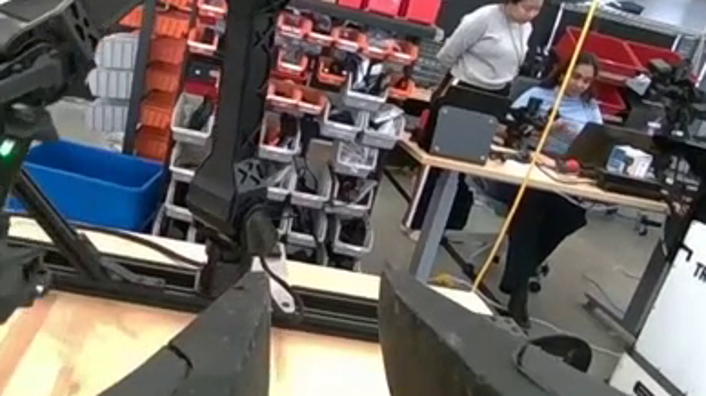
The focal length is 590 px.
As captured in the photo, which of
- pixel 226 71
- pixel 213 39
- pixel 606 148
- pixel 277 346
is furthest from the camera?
pixel 606 148

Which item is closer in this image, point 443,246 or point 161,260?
point 161,260

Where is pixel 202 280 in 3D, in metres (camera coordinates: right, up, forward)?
(-0.172, -0.094, 0.651)

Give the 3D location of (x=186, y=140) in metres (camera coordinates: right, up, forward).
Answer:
(-0.639, 0.219, 2.178)

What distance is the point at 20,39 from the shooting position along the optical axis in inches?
14.13

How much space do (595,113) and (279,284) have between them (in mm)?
2538

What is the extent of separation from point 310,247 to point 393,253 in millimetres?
875

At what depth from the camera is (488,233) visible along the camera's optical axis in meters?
3.627

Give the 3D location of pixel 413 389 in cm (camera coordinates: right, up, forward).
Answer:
(0.9, -2.8, 8.9)

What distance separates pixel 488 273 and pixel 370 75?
1.540 metres

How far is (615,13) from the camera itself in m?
4.980

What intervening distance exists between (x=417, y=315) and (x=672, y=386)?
8.320 feet

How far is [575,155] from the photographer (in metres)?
2.781

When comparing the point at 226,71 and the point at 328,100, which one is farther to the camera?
the point at 328,100

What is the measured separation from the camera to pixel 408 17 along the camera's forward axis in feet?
7.125

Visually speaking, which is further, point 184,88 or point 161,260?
point 184,88

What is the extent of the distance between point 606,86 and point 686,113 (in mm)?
1029

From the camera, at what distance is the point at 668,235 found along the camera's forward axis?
2510 millimetres

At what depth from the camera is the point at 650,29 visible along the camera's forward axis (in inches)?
196.28

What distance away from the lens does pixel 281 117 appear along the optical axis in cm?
223.6

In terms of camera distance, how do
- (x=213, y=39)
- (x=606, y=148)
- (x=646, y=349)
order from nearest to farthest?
(x=213, y=39), (x=646, y=349), (x=606, y=148)

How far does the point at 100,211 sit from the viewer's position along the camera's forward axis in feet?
6.530

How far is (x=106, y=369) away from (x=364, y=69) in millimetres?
1809
